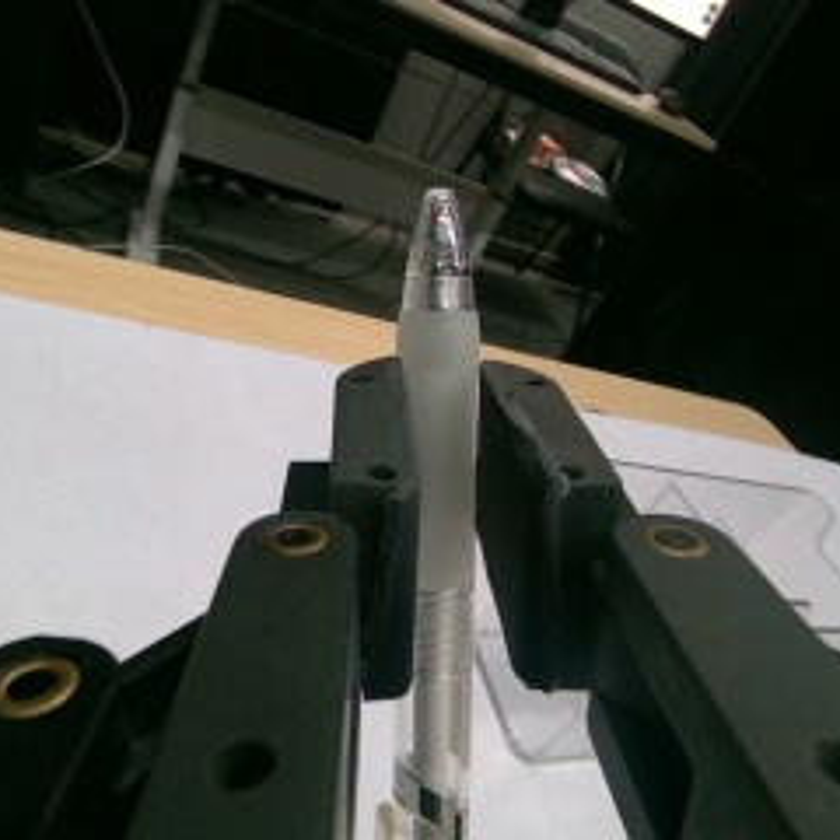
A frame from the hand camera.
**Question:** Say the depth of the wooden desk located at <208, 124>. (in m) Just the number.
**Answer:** 1.583

